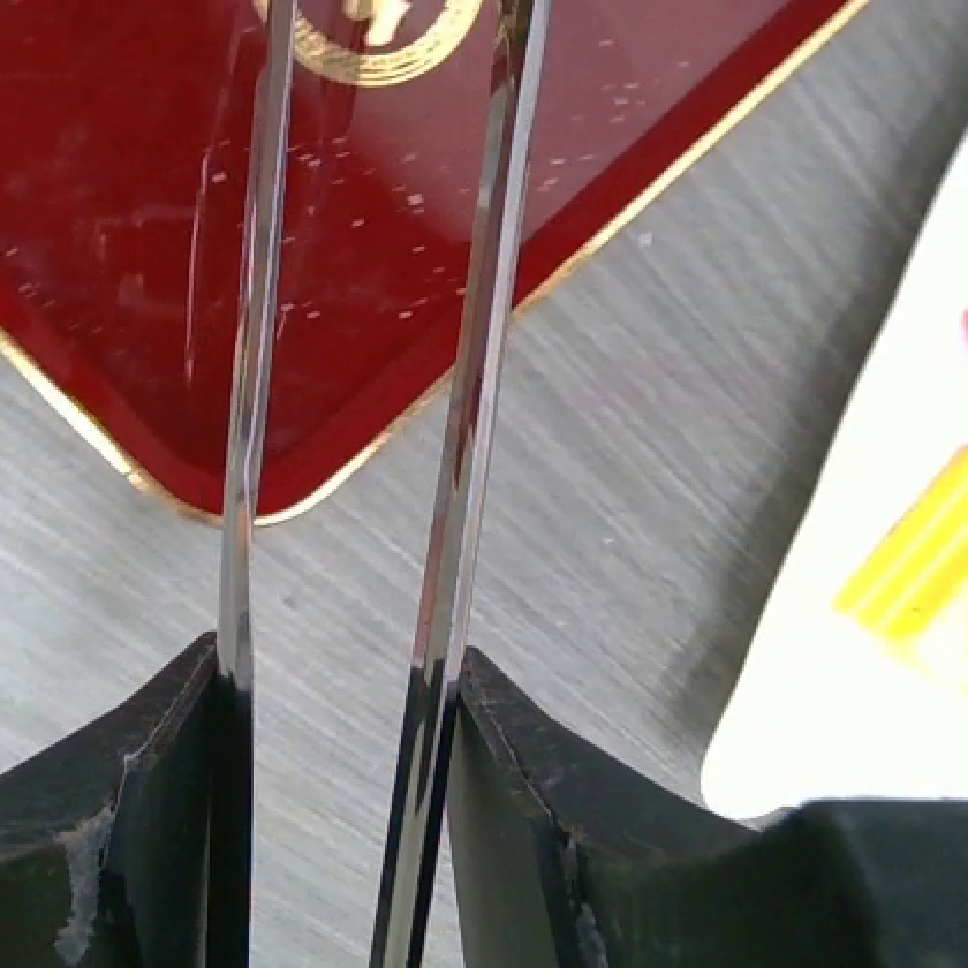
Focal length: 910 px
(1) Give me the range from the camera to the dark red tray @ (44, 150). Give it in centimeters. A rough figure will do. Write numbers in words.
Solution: Twenty centimetres
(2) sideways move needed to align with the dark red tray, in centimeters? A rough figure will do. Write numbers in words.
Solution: Left by seven centimetres
